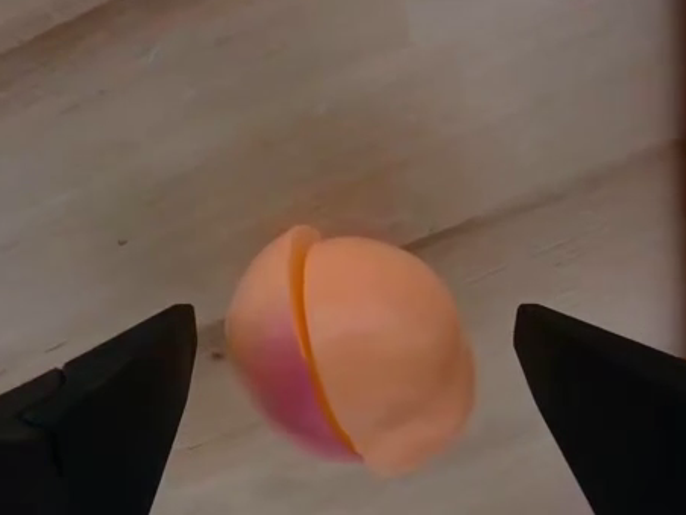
(1) How much is the width of the peach-coloured fruit? Give it in centimeters. Round it. Tell me briefly.
Solution: Around 5 centimetres across.
